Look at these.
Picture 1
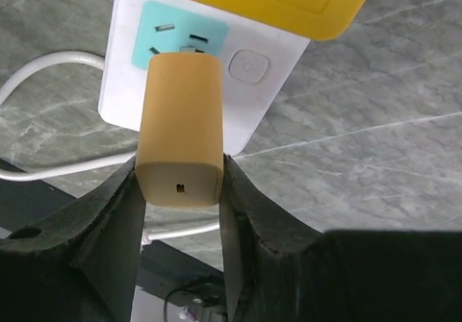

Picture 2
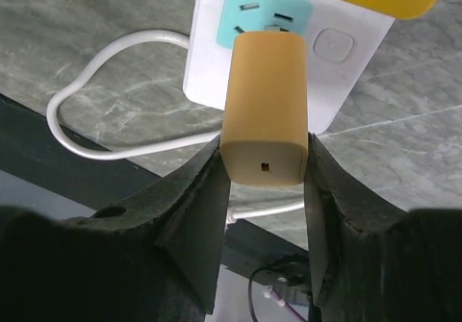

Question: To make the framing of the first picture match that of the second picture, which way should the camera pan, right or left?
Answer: left

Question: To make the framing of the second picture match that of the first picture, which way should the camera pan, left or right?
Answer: right

